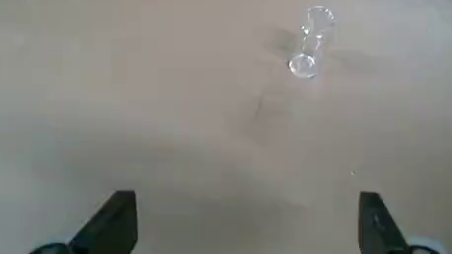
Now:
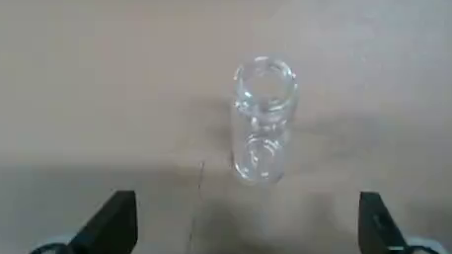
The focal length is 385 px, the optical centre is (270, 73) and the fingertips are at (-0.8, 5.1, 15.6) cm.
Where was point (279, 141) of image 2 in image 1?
[316, 57]
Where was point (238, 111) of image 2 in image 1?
[302, 31]
